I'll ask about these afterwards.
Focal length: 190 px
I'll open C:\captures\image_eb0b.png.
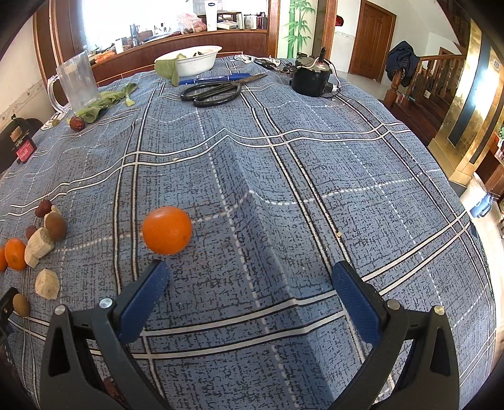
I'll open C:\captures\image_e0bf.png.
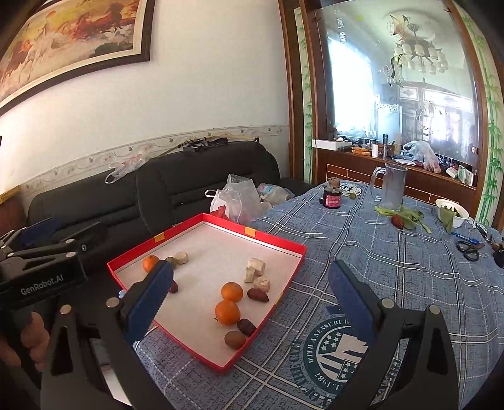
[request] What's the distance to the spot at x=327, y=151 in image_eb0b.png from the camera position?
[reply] 0.183 metres
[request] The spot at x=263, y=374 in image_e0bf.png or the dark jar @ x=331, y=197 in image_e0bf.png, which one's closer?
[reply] the spot at x=263, y=374 in image_e0bf.png
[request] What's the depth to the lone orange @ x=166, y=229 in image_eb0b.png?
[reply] 0.102 metres
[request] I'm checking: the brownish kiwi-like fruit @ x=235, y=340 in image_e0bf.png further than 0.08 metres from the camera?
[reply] yep
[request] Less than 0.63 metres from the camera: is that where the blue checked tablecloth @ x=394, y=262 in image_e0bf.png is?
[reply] yep
